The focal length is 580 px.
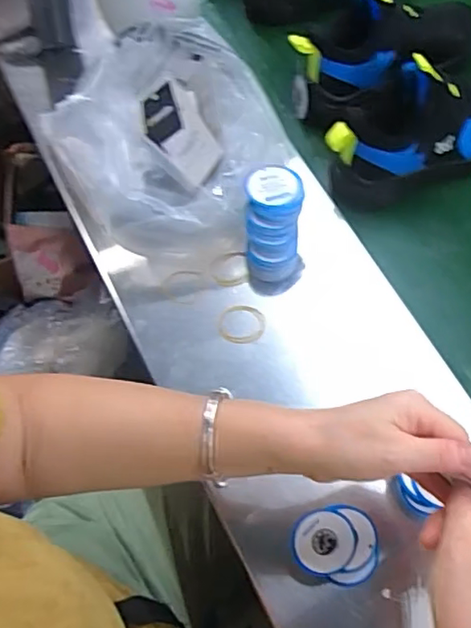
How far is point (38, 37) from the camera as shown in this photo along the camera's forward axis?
744 mm

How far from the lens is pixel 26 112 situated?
703 mm

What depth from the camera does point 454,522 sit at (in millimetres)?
321

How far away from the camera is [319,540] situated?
0.432m

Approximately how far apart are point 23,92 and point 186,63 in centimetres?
20.5

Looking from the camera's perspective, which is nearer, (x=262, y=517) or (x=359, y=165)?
(x=262, y=517)

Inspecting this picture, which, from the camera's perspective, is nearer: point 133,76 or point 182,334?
point 182,334

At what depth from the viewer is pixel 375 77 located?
25.40 inches

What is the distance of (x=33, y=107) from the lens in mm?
703

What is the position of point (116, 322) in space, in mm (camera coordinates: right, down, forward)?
(-161, 19, 902)

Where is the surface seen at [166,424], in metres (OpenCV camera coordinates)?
(-0.041, 0.074, 0.392)

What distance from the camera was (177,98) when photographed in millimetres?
609

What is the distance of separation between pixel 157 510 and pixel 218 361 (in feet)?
0.645

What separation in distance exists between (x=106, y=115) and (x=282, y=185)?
0.165 meters

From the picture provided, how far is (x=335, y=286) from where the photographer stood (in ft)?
2.504

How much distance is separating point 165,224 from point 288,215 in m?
0.112

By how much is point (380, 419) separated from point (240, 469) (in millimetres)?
104

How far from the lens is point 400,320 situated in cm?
74.0

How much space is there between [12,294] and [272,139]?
0.717m

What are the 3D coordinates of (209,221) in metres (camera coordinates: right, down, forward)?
(-0.017, -0.081, 0.562)
